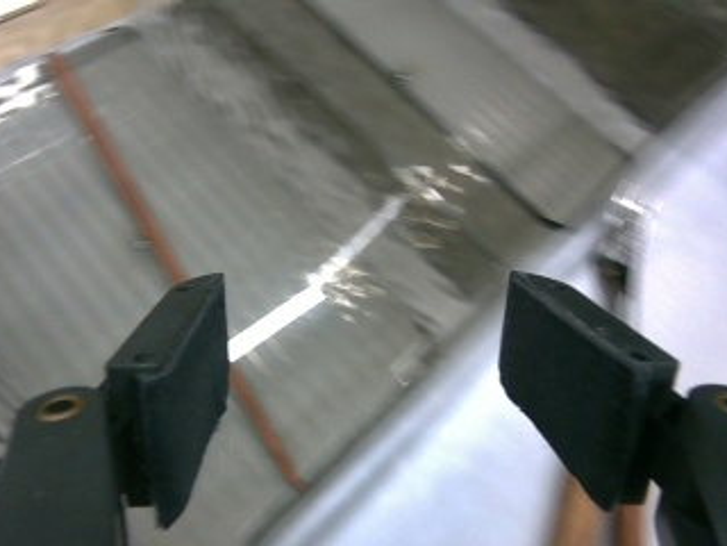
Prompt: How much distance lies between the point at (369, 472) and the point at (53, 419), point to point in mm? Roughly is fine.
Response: Just about 165 mm.

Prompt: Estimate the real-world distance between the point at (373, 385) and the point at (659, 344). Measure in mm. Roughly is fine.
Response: Roughly 150 mm.

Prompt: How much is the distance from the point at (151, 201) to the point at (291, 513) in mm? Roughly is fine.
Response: ~156 mm

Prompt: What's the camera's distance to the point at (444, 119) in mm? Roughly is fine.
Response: The depth is 291 mm.

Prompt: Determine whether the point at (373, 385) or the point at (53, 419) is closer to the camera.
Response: The point at (53, 419) is nearer the lens.

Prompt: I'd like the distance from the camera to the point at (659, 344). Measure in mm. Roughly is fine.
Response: Close to 258 mm.

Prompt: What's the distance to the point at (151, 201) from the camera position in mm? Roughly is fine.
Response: Roughly 235 mm.

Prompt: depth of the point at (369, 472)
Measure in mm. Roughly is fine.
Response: It's about 206 mm away.

